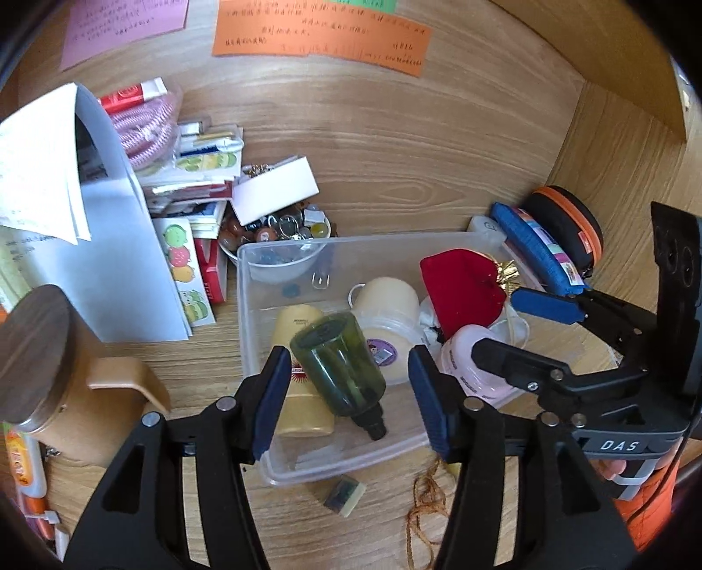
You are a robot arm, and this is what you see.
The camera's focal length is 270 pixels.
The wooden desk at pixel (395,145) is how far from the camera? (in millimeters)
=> Approx. 278 millimeters.
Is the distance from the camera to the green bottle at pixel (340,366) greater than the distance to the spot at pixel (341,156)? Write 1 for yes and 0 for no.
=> 0
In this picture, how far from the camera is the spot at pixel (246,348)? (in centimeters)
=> Approx. 13.6 centimeters.
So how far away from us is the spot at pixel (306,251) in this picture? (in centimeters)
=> Approx. 21.3 centimeters.
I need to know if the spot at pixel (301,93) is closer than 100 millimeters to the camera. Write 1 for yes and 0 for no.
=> 0
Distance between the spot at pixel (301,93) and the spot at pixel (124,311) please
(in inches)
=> Approx. 10.0 inches.
